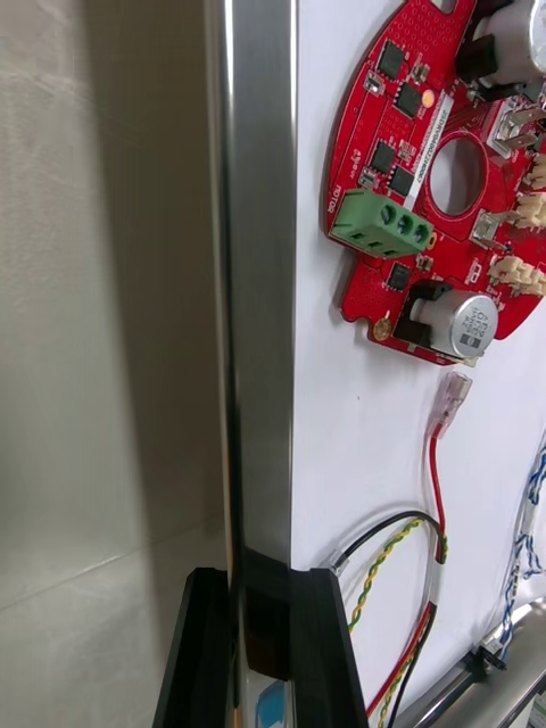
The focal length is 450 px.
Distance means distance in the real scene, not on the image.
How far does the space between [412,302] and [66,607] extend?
0.12 metres

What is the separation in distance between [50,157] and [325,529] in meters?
0.13

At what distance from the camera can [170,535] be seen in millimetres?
106

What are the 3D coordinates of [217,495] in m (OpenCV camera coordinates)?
(-0.011, 0.033, 0.111)

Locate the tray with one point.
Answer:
(257, 286)

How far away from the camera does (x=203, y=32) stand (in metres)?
0.08

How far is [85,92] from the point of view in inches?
2.81

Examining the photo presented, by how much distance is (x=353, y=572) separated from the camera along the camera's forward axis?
0.16 m

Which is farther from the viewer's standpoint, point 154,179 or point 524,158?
point 524,158

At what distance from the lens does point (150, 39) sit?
0.245 ft

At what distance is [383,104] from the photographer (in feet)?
0.34

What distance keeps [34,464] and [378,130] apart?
0.342 ft

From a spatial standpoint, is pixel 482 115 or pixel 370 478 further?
pixel 370 478

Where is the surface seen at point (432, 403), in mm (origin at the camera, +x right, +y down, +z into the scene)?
(61, 14, 162)

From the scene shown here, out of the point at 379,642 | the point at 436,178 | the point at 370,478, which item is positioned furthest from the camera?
the point at 379,642

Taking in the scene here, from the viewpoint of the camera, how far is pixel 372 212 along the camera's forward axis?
9.9 centimetres

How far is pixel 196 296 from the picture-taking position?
93 millimetres

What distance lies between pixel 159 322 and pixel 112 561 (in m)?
0.05
